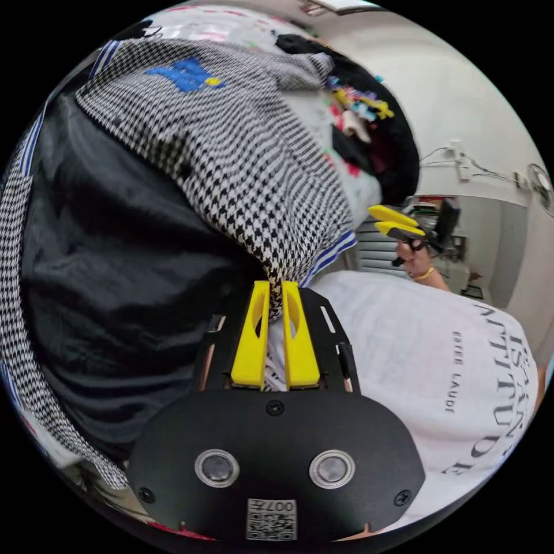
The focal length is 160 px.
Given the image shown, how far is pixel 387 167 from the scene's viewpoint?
44.8 cm

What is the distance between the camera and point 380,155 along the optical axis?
1.340 ft

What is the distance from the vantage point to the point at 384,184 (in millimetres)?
491

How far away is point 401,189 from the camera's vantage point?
0.502 metres

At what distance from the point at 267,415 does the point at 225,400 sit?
0.016m

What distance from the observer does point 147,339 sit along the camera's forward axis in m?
0.079

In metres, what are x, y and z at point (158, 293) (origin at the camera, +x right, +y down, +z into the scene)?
(-0.077, 0.007, 0.085)

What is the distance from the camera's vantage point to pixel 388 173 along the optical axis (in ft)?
1.519

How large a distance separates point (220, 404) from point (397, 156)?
0.794 metres

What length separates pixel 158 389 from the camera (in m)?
0.082

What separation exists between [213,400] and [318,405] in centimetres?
3.7

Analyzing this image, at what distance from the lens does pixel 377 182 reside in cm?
43.5

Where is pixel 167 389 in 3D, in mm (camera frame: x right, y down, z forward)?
(-84, 79, 87)

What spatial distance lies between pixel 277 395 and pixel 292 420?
0.42 inches

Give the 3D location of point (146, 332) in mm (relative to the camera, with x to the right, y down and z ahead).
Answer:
(-85, 32, 79)

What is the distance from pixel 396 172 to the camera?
45.2 centimetres
